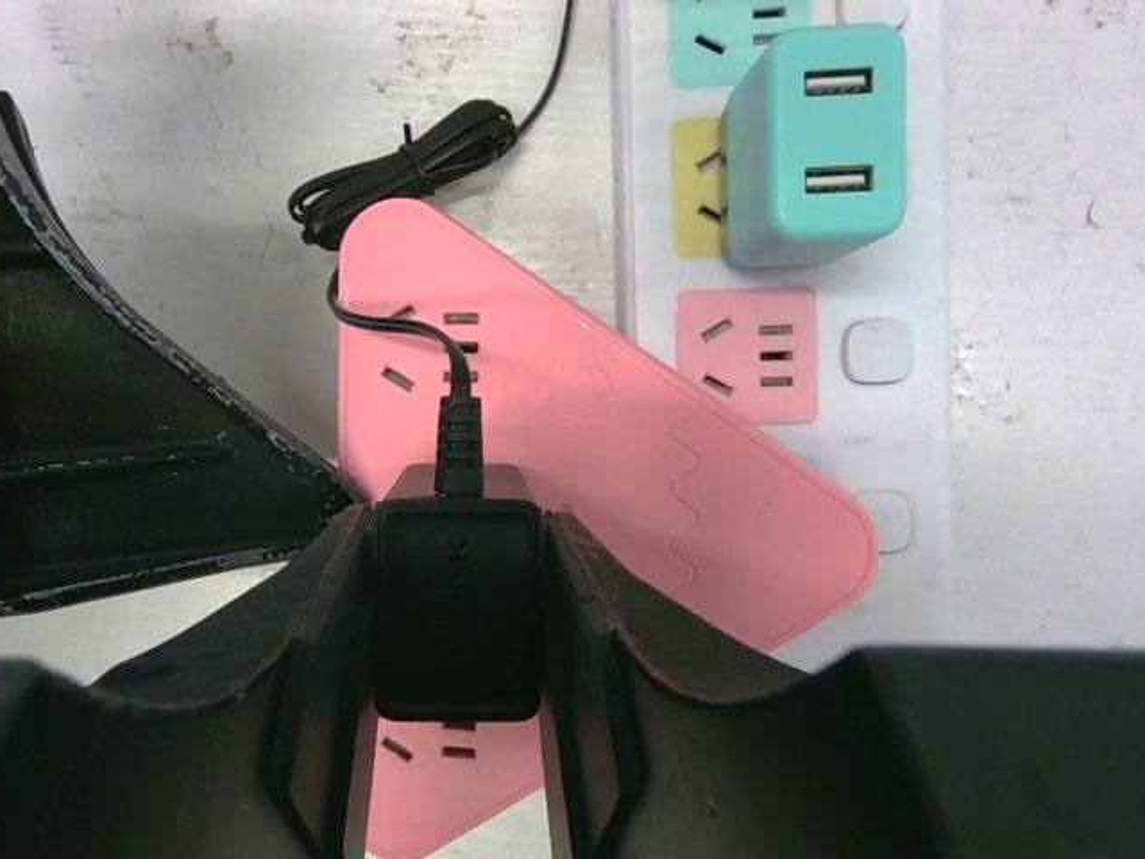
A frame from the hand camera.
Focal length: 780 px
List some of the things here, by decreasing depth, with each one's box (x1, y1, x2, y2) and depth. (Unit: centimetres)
1. white power strip: [612, 0, 952, 668], 18.9 cm
2. pink triangular power strip: [340, 200, 877, 859], 16.5 cm
3. teal USB charger: [721, 25, 907, 268], 14.4 cm

